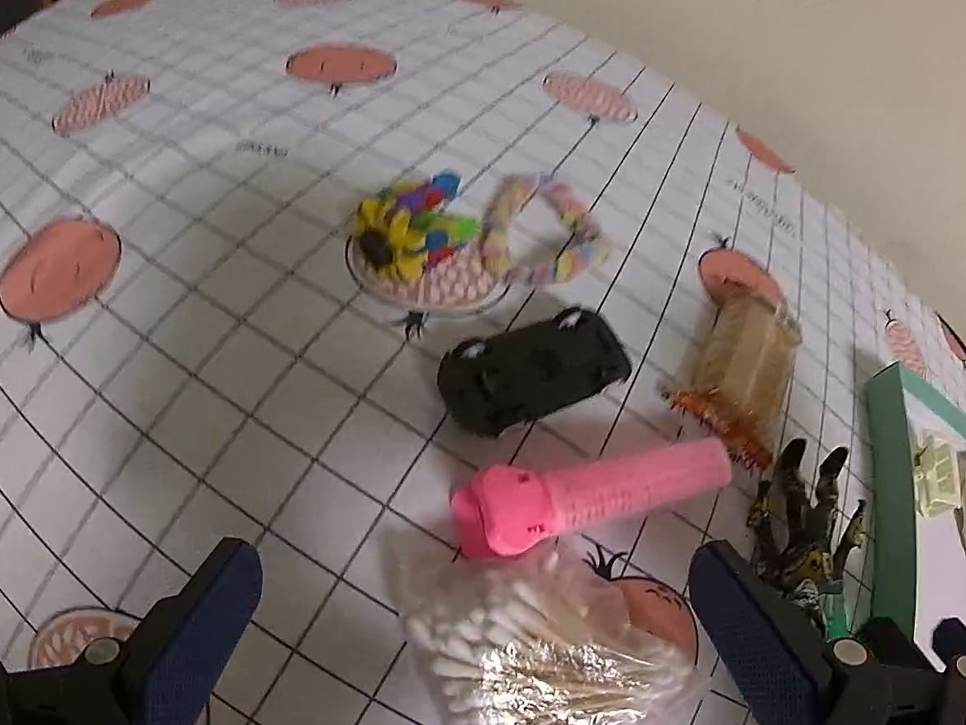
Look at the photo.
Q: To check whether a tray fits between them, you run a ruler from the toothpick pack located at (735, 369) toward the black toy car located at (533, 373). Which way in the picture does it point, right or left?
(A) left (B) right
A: A
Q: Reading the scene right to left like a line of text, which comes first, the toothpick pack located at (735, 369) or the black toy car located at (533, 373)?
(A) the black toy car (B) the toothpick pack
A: B
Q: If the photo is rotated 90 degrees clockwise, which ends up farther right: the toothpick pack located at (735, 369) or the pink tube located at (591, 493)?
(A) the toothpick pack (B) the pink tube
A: A
